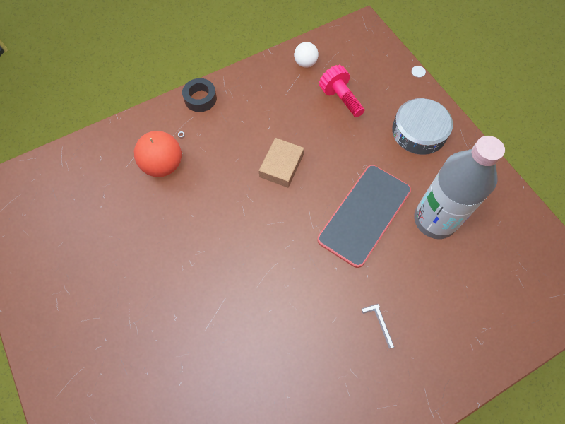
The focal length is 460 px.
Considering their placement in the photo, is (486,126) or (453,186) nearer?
(453,186)

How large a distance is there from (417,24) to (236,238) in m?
1.487

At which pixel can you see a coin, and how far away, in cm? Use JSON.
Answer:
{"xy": [418, 71], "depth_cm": 76.4}

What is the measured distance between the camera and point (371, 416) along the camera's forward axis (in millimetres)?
550

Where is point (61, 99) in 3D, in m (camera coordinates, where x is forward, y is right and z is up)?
(1.628, -0.784, 0.398)

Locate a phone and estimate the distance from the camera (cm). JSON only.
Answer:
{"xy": [364, 215], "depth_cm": 64.9}

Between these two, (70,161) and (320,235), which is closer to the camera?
(320,235)

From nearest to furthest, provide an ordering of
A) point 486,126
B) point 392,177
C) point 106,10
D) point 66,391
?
point 66,391, point 392,177, point 486,126, point 106,10

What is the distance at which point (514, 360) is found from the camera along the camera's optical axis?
0.577 meters

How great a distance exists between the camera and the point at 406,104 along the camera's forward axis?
2.285 ft

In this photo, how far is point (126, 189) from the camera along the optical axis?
676mm

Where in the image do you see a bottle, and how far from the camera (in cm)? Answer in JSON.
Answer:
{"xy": [459, 189], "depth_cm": 52.3}

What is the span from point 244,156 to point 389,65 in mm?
298

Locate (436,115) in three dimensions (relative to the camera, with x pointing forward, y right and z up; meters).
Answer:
(0.688, 0.231, 0.145)

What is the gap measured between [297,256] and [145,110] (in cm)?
34.4

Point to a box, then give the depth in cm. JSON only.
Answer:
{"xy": [281, 162], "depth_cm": 67.0}

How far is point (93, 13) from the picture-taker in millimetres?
1802

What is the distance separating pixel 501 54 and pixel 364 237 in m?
1.430

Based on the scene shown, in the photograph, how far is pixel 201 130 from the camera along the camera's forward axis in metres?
0.719

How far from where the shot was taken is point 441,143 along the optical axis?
2.223ft

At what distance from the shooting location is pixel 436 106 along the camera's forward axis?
69.5 cm
